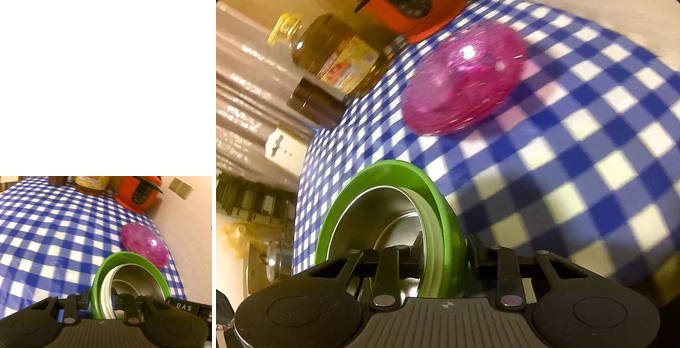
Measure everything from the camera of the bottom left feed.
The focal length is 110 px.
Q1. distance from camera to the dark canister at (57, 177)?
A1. 16.1 inches

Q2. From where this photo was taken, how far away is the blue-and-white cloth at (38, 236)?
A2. 9.5 inches

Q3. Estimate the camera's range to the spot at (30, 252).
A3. 8.2 inches

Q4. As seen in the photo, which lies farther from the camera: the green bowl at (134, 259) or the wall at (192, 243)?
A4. the wall

